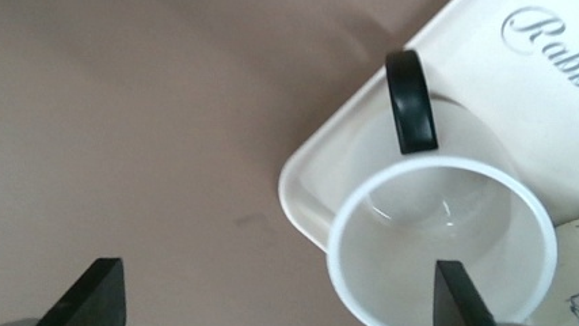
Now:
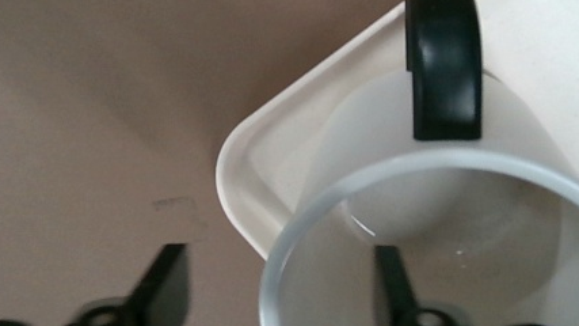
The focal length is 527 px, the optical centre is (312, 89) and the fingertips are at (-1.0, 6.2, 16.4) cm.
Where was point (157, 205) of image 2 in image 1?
[239, 223]
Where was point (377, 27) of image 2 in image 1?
[373, 82]
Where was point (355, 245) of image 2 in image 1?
[381, 227]
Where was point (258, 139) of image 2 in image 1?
[304, 166]
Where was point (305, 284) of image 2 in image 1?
[354, 257]
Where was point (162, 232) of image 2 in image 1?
[244, 243]
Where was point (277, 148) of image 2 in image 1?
[318, 171]
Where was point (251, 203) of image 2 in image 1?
[306, 211]
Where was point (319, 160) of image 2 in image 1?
[349, 175]
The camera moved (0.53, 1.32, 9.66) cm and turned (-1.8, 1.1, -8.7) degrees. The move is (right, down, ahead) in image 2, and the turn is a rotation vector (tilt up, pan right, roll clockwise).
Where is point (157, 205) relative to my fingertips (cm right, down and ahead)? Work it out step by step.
Same point in image 1: (239, 223)
Lens distortion: small
With the camera's turn undone = (239, 223) rotated by (1.8, -1.1, 8.7) degrees = (211, 193)
Disparity in x = 211 - 157 = 54 px
Pixels from centre = 211 - 312 = -101 px
Depth = (focal length * move right - pixels from centre * move ahead) / disparity = (527 * 0.53 - (-101) * 9.66) / 54 = (279.31 - (-975.66)) / 54 = 1254.97 / 54 = 23.2 cm
Right of the camera = (x - centre x) * depth / focal length = (157 - 312) * 23.2 / 527 = -6.8 cm
Down from the camera = (y - centre y) * depth / focal length = (205 - 89) * 23.2 / 527 = 5.1 cm
Offset = (right, down, depth) - fingertips = (-6.8, 5.1, 23.2) - (-1.0, 6.2, 16.4) = (-5.8, -1.1, 6.8) cm
If I closed now, would that point be between the fingertips? no
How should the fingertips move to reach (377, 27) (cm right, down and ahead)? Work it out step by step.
Same point in image 1: (373, 82)
Lens distortion: small
With the camera's turn undone = (373, 82) rotated by (1.8, -1.1, 8.7) degrees = (364, 74)
Disparity in y = 74 - 27 = 47 px
Pixels from centre = 74 - 89 = -15 px
Depth = (focal length * move down - pixels from centre * move ahead) / disparity = (527 * 1.32 - (-15) * 9.66) / 47 = (695.64 - (-144.9)) / 47 = 840.54 / 47 = 17.9 cm
Right of the camera = (x - centre x) * depth / focal length = (377 - 312) * 17.9 / 527 = 2.2 cm
Down from the camera = (y - centre y) * depth / focal length = (27 - 89) * 17.9 / 527 = -2.1 cm
Offset = (right, down, depth) - fingertips = (2.2, -2.1, 17.9) - (-1.0, 6.2, 16.4) = (3.2, -8.3, 1.5) cm
If I closed now, would that point be between the fingertips? no
